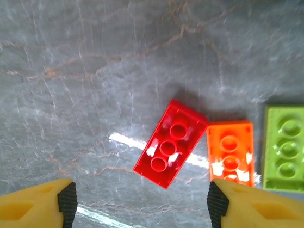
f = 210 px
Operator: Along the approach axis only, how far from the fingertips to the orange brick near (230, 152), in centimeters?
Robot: 6.2
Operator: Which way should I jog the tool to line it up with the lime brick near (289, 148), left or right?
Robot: right
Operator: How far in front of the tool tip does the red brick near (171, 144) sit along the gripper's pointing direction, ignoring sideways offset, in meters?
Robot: 0.066
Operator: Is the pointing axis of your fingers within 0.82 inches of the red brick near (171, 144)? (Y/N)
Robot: N
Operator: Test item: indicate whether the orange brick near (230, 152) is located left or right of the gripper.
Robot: right
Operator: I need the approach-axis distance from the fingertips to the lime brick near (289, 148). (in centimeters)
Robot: 5.5
